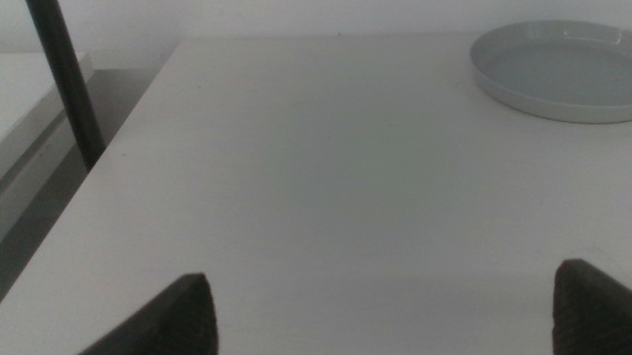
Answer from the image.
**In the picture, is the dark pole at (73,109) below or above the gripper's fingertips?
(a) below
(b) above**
b

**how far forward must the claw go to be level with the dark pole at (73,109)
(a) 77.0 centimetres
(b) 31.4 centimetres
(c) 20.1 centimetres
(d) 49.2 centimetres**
b

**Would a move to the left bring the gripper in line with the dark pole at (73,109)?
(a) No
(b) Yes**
b

